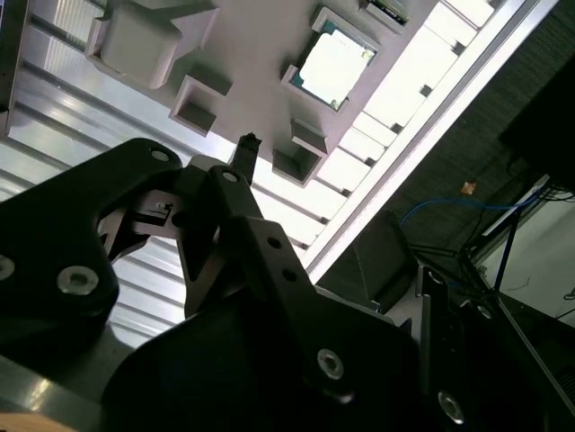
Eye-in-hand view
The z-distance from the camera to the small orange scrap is one thousand two hundred seventy-two millimetres.
